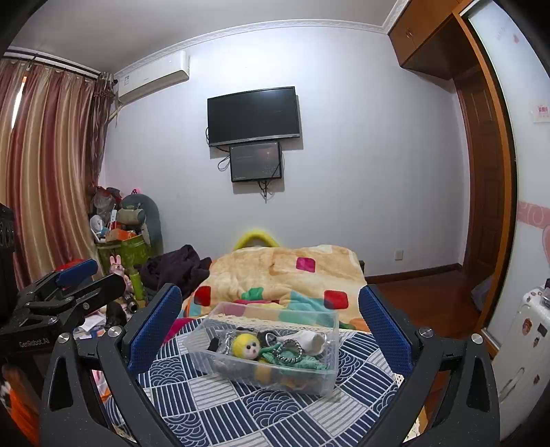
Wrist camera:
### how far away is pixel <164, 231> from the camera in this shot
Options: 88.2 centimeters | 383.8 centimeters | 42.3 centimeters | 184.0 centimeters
184.0 centimeters

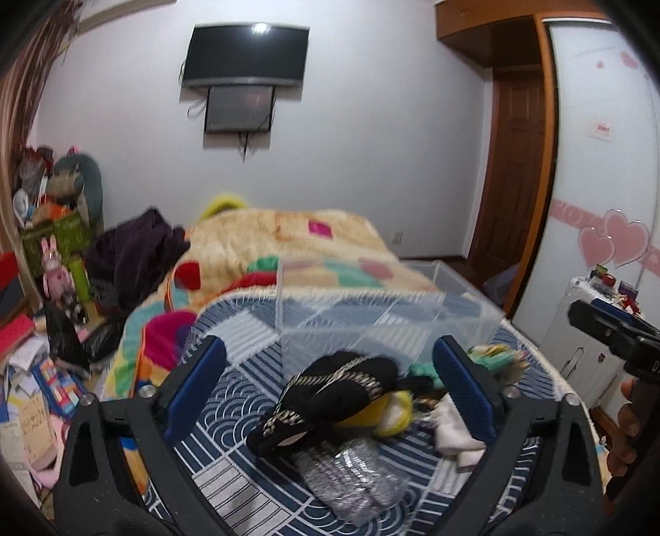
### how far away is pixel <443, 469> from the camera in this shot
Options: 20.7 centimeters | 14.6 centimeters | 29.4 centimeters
14.6 centimeters

